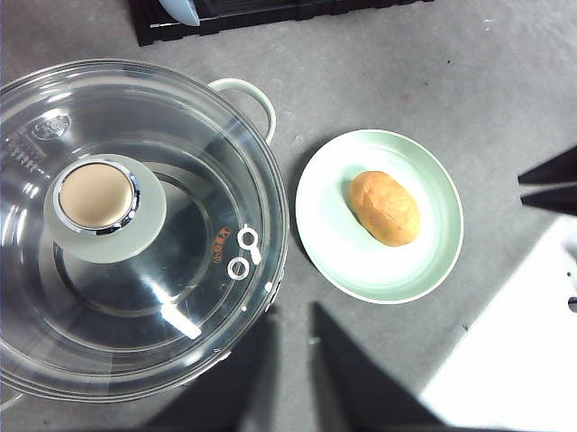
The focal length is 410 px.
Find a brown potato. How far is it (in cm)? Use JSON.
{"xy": [385, 209], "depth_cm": 43.7}
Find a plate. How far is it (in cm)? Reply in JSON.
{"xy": [380, 274], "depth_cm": 47.6}
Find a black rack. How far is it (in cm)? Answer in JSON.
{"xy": [219, 15], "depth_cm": 47.7}
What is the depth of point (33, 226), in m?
0.34
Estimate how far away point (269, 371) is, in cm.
9.9
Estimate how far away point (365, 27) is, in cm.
54.9
